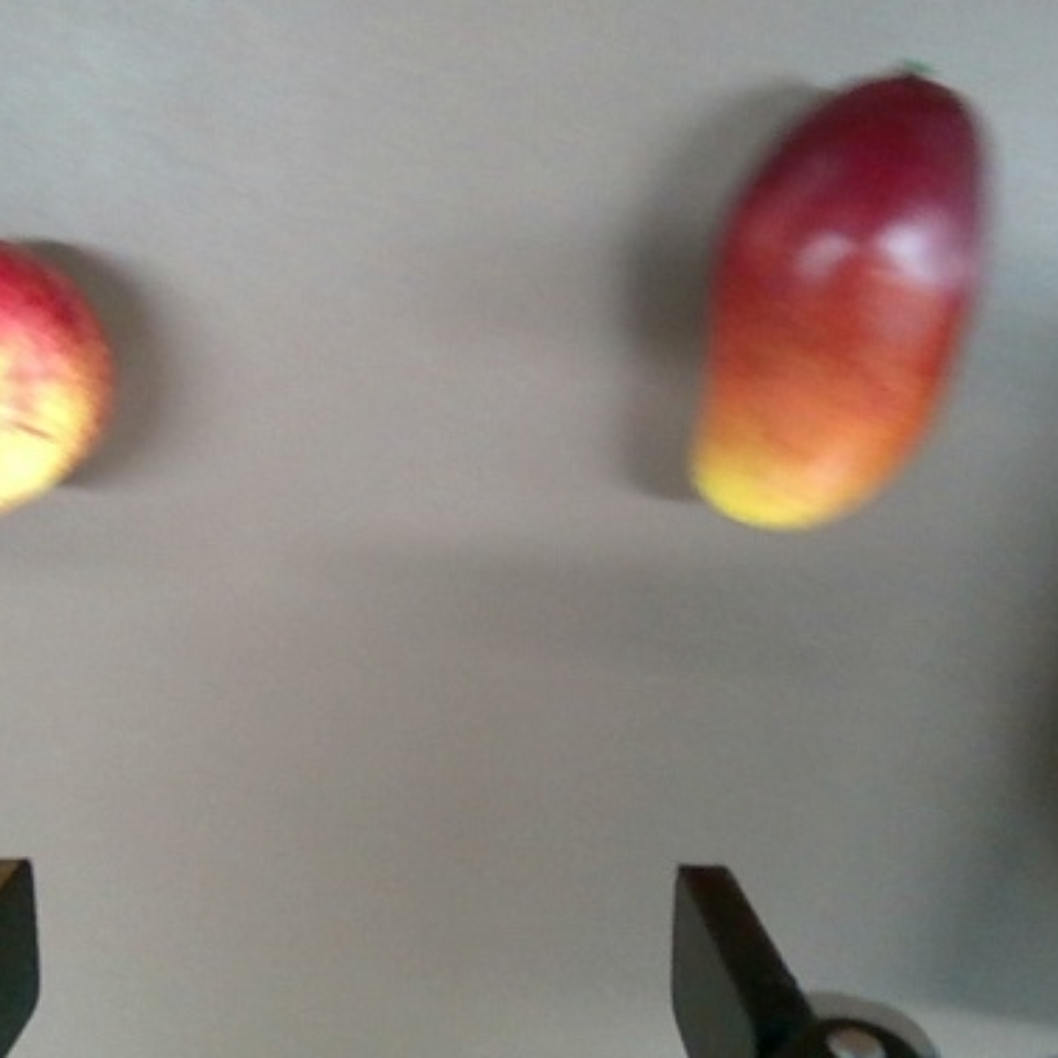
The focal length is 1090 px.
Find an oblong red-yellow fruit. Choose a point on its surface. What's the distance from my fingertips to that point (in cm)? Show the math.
Where the fingertips would meet: pixel (354, 921), depth ≈ 16.4 cm
Oblong red-yellow fruit: pixel (850, 261), depth ≈ 26.3 cm
Forward = object depth − fingertip depth = 26.3 − 16.4 = 9.9 cm
Right of the fingertips ≈ 11.5 cm
Down from the fingertips ≈ -12.4 cm
Distance = √(forward² + right² + down²) = √(9.9² + 11.5² + (-12.4)²) = 19.6 cm
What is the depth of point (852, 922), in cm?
38.4
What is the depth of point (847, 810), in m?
0.371
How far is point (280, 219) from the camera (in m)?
0.315
